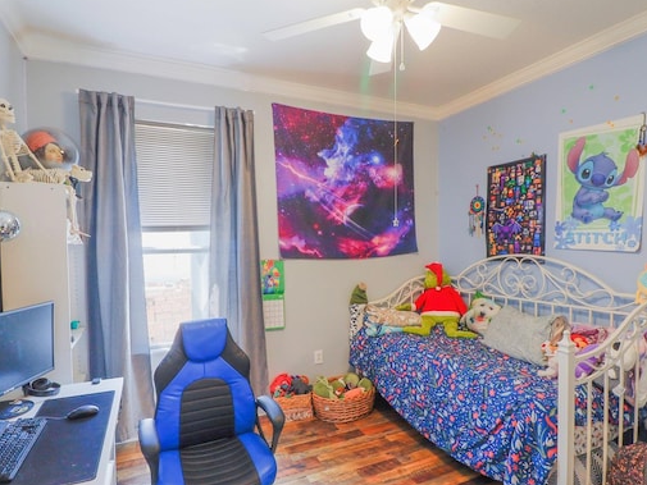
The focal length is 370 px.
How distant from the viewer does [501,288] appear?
117 inches

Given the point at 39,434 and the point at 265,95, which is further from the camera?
the point at 265,95

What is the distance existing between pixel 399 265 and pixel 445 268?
0.48m

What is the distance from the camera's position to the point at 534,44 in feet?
7.76

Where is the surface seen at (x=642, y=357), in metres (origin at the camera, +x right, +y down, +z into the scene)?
(1.59, 0.58, 1.83)

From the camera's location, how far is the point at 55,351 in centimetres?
182

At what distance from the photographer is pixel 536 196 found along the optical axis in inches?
105

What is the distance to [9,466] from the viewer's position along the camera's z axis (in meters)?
1.06

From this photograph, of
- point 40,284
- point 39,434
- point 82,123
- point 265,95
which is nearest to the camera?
point 39,434

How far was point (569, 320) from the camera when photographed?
8.03 ft

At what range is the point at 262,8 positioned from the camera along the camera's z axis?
2.01 metres

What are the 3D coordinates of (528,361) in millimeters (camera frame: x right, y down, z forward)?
(1257, 731, 2253)

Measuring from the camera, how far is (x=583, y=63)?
7.88ft

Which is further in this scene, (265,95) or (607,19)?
(265,95)

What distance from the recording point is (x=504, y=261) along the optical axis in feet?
9.66

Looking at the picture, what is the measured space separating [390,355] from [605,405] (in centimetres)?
131

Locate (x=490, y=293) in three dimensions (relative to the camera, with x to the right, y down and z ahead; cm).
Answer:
(137, 42, 304)

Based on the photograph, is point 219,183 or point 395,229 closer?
point 219,183

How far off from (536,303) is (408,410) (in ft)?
3.90

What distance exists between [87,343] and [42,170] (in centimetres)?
109

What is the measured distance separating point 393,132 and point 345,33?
1269mm

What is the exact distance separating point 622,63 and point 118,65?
3.12 metres

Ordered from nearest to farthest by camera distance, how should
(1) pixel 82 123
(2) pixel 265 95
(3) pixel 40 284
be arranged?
(3) pixel 40 284, (1) pixel 82 123, (2) pixel 265 95
